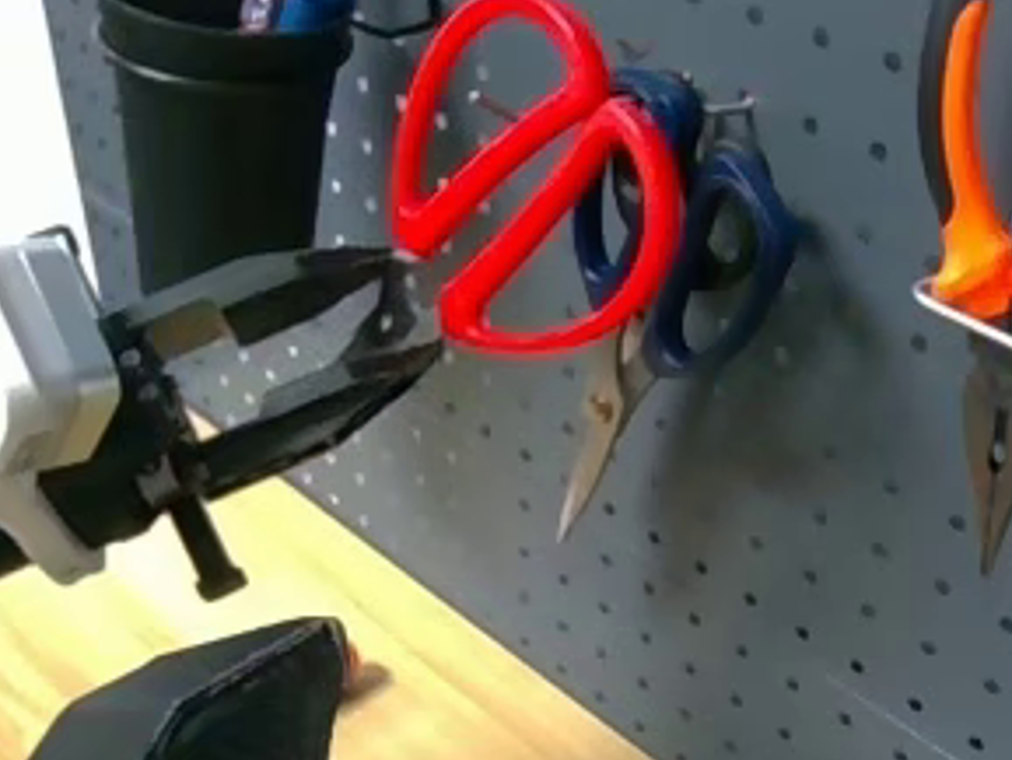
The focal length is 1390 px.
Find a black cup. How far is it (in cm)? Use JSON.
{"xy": [229, 106], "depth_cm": 43.4}
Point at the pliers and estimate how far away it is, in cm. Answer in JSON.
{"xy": [989, 281], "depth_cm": 33.0}
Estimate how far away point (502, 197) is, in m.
0.492
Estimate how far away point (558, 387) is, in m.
0.521
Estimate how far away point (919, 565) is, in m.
0.429
